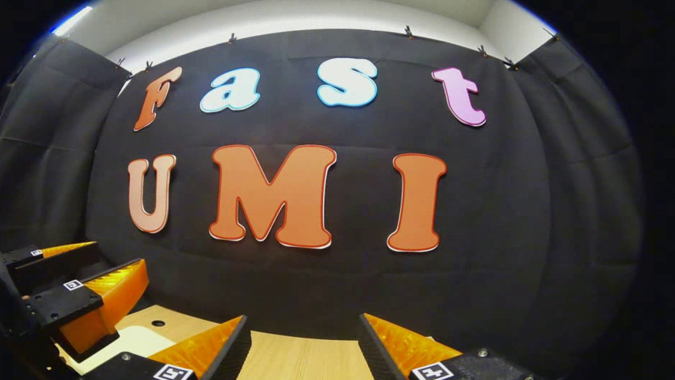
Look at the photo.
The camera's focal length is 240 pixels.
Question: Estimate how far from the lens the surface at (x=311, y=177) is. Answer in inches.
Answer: Around 23.1 in.

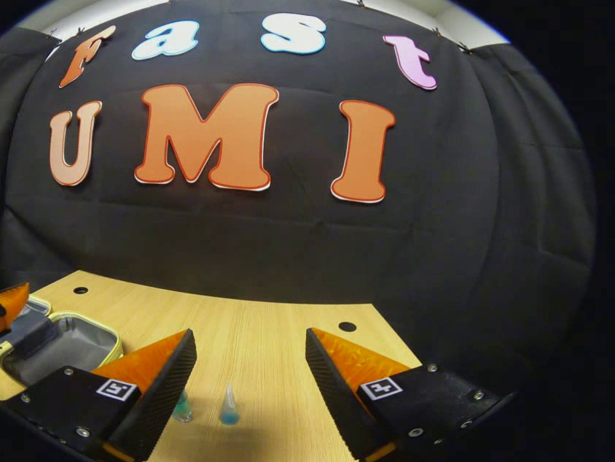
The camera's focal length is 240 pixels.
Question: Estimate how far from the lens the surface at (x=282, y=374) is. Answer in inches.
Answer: Around 15.2 in.

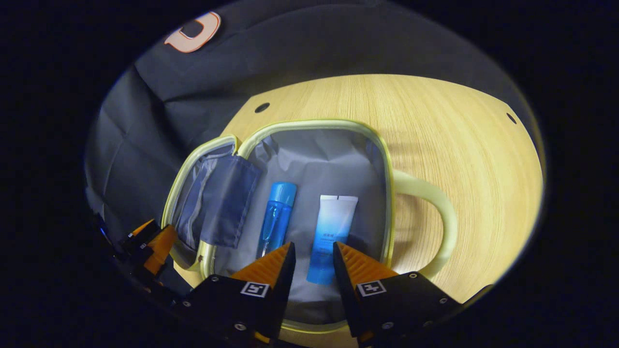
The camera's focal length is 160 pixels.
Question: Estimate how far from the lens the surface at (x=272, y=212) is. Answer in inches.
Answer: Around 7.6 in.

